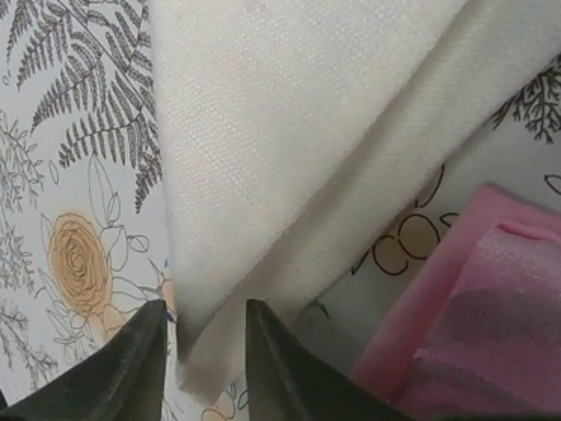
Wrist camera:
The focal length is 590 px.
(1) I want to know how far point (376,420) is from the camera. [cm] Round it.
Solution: About 8 centimetres
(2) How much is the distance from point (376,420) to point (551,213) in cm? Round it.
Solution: About 6 centimetres
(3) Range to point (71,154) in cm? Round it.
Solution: About 20 centimetres
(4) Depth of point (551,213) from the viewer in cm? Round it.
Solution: About 11 centimetres
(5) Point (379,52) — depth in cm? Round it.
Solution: About 11 centimetres
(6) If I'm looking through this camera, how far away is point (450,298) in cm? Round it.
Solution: About 10 centimetres
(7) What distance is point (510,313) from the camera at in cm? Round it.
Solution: About 10 centimetres
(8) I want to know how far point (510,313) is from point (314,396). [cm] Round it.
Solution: About 3 centimetres
